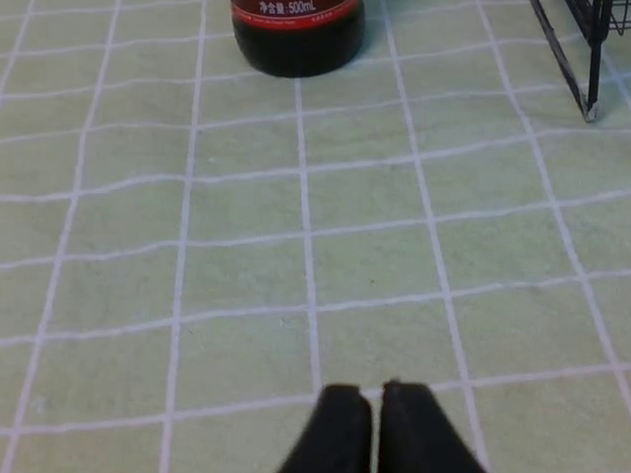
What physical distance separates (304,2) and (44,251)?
0.492 feet

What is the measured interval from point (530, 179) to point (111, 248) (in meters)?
0.16

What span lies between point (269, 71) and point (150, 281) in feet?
0.44

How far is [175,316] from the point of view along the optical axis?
309 mm

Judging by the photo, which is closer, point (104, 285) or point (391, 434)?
point (391, 434)

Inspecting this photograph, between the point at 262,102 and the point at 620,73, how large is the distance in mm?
157

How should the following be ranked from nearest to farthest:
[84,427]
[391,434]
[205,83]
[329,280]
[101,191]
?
[391,434] → [84,427] → [329,280] → [101,191] → [205,83]

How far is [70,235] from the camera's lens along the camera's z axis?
34.5 centimetres

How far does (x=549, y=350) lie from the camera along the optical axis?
0.28 m

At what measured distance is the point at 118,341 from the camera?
30.3 centimetres

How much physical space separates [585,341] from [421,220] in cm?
7.8

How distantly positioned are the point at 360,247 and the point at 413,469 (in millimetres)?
236

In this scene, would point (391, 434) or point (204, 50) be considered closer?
point (391, 434)

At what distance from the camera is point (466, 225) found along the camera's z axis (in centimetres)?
32.8

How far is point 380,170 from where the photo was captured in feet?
1.17

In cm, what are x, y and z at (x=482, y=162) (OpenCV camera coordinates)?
(6.6, -2.9, 35.4)

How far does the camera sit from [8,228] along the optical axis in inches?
13.83

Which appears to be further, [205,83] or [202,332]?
[205,83]

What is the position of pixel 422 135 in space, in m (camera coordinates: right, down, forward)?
(0.044, -0.042, 0.371)

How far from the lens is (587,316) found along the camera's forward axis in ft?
0.96

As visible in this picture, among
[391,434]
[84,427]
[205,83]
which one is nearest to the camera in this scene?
[391,434]

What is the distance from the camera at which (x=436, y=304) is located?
0.30m

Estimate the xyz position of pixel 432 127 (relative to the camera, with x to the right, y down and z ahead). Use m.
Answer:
(0.049, -0.045, 0.373)
